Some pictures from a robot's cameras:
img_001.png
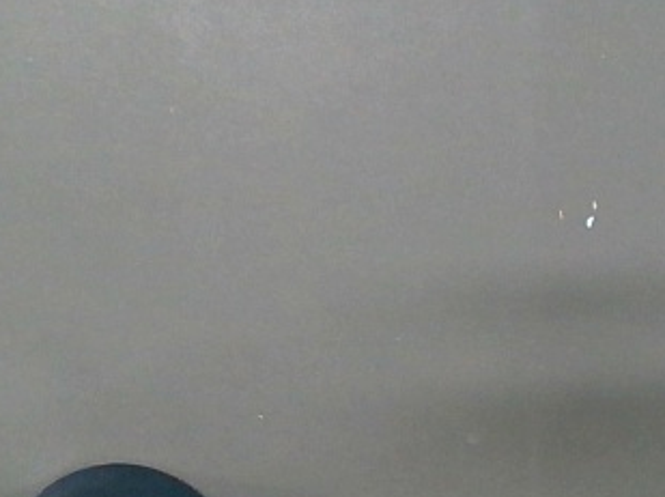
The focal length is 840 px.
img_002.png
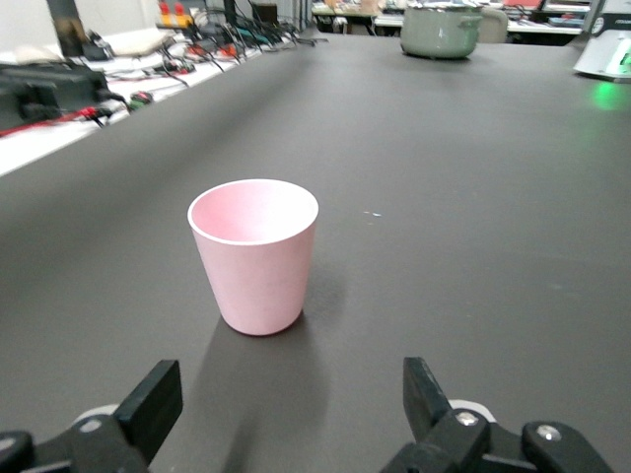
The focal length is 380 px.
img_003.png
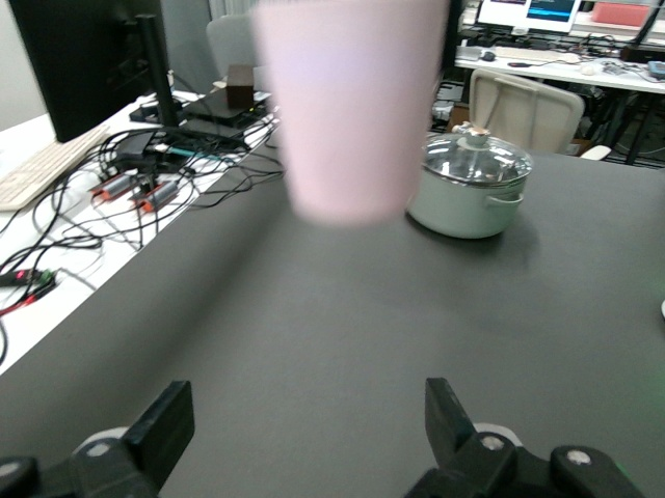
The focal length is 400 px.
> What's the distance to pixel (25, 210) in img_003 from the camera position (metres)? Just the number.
0.844
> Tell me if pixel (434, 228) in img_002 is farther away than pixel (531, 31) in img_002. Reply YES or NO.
NO
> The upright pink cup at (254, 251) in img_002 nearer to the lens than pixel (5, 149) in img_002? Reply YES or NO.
YES
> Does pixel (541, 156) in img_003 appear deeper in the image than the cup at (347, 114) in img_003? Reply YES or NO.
YES
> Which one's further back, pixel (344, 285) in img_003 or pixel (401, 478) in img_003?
pixel (344, 285) in img_003
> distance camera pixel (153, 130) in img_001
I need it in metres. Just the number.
0.540
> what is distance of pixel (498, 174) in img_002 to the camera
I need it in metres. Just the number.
0.473
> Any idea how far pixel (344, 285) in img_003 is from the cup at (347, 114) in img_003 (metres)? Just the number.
0.550
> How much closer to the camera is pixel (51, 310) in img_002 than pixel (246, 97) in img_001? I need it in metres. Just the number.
0.266
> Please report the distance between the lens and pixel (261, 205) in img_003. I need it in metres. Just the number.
0.903
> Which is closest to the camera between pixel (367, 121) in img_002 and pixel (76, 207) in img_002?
pixel (76, 207) in img_002
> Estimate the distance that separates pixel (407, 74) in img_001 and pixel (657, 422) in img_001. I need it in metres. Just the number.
0.284
